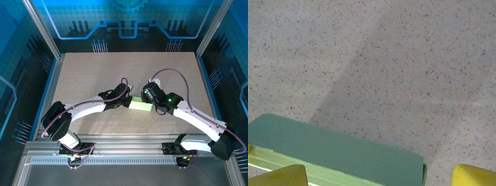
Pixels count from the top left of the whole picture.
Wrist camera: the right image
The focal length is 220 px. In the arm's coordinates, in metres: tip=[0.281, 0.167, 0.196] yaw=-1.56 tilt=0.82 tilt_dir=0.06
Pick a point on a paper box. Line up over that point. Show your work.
Paper box: pixel (341, 156)
Spot straight below the gripper: (382, 176)
Error right in the picture ≈ -0.031 m
Error up in the picture ≈ 0.014 m
Picture right, in the arm's axes = (cos(yaw), sin(yaw)) = (cos(-1.56), sin(-1.56)) = (0.011, -1.000)
Picture up, in the arm's axes = (-sin(yaw), cos(yaw)) = (1.000, 0.011)
Move = error right * picture right + error up * picture up = -0.031 * (0.011, -1.000) + 0.014 * (1.000, 0.011) = (0.014, 0.031) m
New position = tip + move = (0.281, 0.167) + (0.014, 0.031) = (0.295, 0.198) m
Distance to move = sqrt(0.014^2 + 0.031^2) = 0.034 m
Lined up before moving (within 0.02 m)? 0.034 >= 0.02, so no
